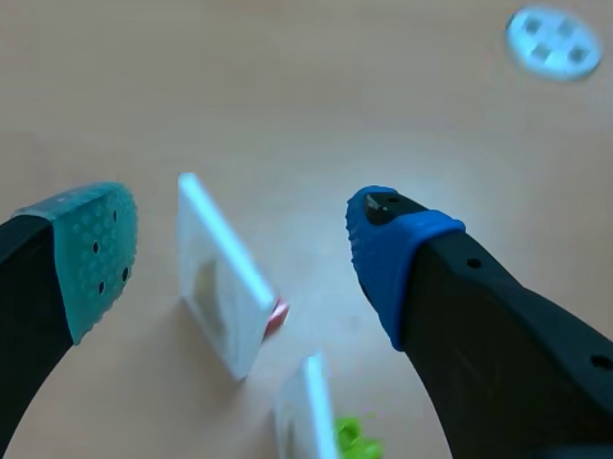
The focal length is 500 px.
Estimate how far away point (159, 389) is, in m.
0.25
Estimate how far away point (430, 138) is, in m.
0.35
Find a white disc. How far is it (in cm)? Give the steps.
Position in the image: (552, 42)
Edges: (506, 28), (599, 59)
Span in pixels = √((599 − 506)² + (59 − 28)²) = 98 px
Physical span ≈ 8.1 cm
Distance = focal length × physical span / span in pixels = 500 × 8.1 / 98 = 41.3 cm
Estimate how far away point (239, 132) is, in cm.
33.9
